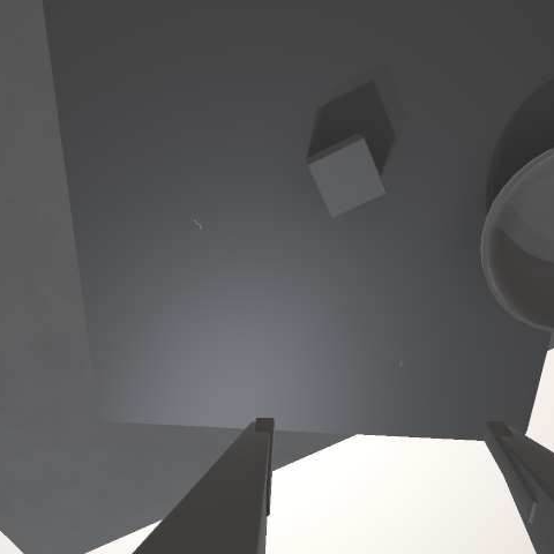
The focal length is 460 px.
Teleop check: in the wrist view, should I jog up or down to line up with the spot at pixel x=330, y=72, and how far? 0.115 meters up.
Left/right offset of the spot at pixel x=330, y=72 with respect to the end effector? 0.003 meters to the left.
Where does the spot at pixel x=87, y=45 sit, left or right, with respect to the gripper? Left.
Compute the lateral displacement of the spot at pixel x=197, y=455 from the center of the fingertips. 0.116 meters to the left.
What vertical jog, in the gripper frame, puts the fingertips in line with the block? 0.050 meters up.
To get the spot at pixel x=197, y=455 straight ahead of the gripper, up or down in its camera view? Down.
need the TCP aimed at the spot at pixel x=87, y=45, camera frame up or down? Up.
